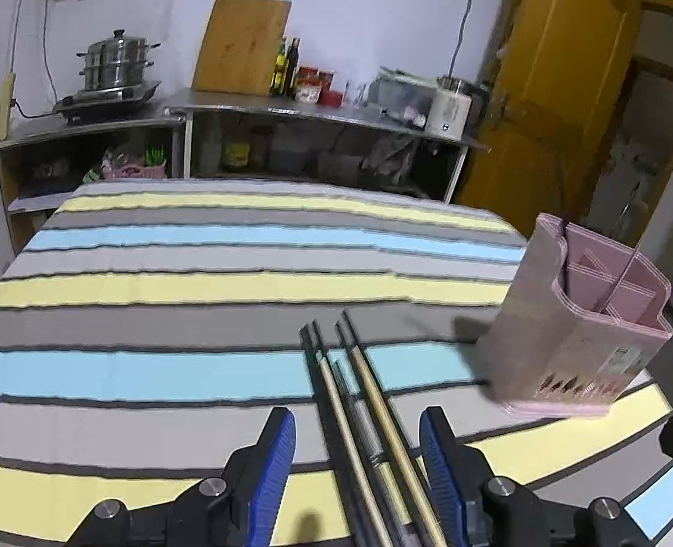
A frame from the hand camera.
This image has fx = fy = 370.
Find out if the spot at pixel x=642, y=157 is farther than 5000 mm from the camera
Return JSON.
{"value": false}
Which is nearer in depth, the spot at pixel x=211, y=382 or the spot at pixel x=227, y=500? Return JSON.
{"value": "spot at pixel x=227, y=500"}
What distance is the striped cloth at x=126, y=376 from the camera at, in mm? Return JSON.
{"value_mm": 227}
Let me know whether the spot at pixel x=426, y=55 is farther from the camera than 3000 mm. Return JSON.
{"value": false}
